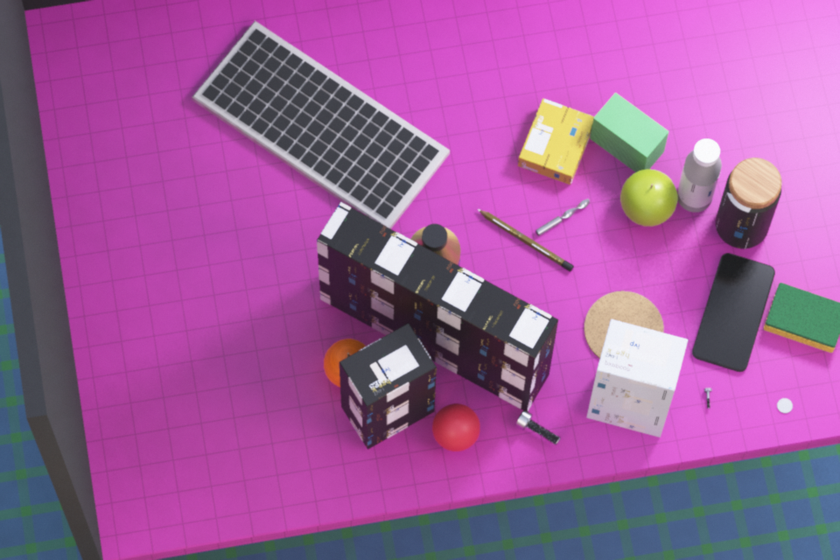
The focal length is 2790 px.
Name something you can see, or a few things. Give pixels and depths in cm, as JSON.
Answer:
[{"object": "ball", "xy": [456, 427], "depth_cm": 327.0}]

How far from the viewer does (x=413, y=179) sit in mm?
3422

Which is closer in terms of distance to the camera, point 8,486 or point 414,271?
point 414,271

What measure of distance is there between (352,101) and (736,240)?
504mm

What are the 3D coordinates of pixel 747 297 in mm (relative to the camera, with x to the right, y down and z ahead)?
(397, 21, 3382)

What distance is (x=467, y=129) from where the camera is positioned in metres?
3.465

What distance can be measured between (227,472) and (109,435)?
0.485 feet

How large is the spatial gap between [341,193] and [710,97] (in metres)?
0.479

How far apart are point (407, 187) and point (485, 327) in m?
0.319

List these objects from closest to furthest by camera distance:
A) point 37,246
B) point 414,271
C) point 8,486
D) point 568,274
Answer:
point 37,246 < point 414,271 < point 568,274 < point 8,486

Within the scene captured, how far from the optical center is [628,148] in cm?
340.2

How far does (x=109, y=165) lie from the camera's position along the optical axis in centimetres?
344.2

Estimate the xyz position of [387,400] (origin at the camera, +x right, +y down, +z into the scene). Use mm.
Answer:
(-37, 137, 3184)

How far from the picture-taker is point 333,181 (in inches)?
134.63

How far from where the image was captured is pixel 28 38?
11.481ft

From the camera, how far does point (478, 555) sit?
424.4 cm

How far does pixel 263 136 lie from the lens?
11.293ft

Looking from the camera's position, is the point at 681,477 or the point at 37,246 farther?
the point at 681,477
